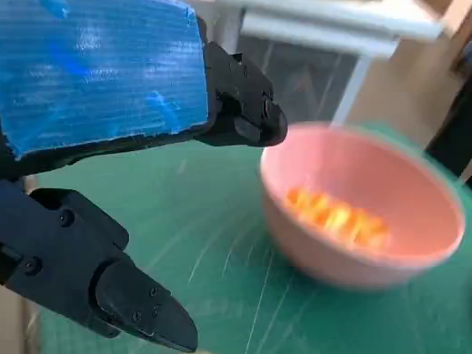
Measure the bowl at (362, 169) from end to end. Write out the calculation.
Physical size: about 17.6 cm
Endpoints: (260, 172), (454, 251)
Apparent size = sqrt((454 - 260)^2 + (251 - 172)^2) = 209 px
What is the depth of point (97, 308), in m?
0.09
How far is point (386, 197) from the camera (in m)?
0.41
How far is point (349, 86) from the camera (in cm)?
139.6
